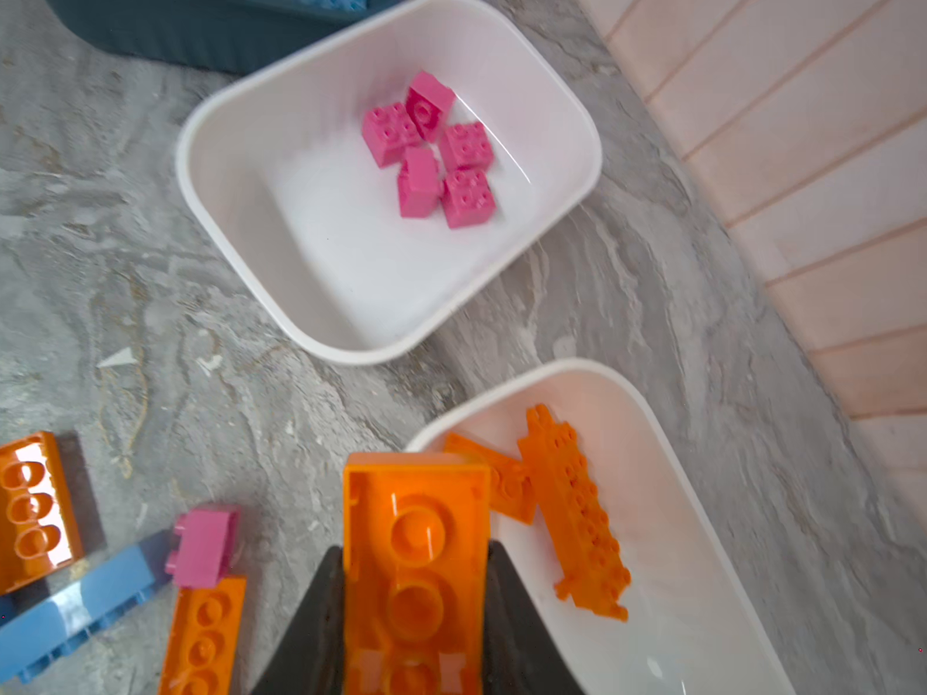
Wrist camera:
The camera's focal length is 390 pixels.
If the photo is rotated 90 degrees clockwise, which ends up farther right: the blue lego at 48,631 or the orange lego at 17,473?
Answer: the orange lego
Starting at the pink lego at 391,132 in the picture, which direction, left or right, leads horizontally to the orange lego at 17,473?
Answer: left
A vertical partition drawn in the image halfway between the blue lego at 48,631 and the pink lego at 391,132 splits the picture in two. Which part holds the pink lego at 391,132: left or right?
Answer: right
If someone viewed this photo upside down, would the pink lego at 391,132 look lower than the blue lego at 48,631 to them?
Answer: yes
